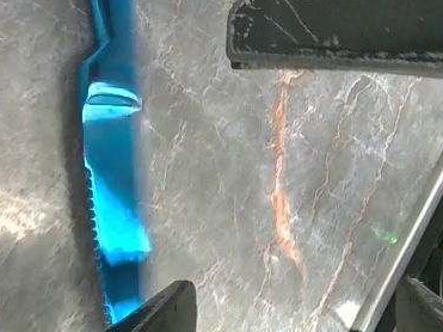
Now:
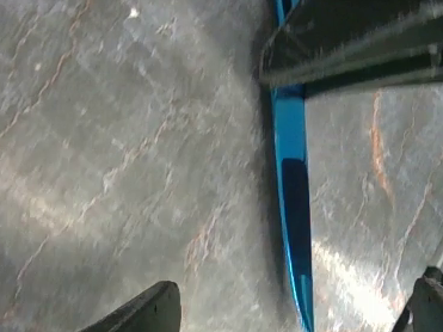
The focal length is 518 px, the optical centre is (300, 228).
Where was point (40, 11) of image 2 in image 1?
out of view
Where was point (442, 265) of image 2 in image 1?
[367, 330]
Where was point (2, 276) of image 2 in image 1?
out of view
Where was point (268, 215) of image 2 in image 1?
hidden
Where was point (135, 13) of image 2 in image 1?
out of view
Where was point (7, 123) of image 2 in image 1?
out of view
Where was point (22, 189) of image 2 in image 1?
out of view
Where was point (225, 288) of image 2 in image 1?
out of view
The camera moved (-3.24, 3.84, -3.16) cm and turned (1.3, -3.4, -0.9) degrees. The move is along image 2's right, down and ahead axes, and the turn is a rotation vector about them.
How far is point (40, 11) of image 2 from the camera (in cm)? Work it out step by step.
Same point in image 1: out of view, so can't triangulate
Estimated depth ≈ 14.9 cm
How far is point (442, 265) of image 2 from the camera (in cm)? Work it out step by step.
Same point in image 1: (367, 330)
Lens distortion: small
With the camera's turn undone = (367, 330) rotated by (-1.3, 3.4, 0.9) degrees = (397, 345)
Shift in y = 345 − 265 = 80 px
Pixels from centre = 345 − 228 = 117 px
Depth = (focal length × move down − pixels from centre × move ahead) ÷ shift = (518 × 3.84 − 117 × (-3.16)) ÷ 80 = (1989.12 − (-369.72)) ÷ 80 = 2358.84 ÷ 80 = 29.5 cm
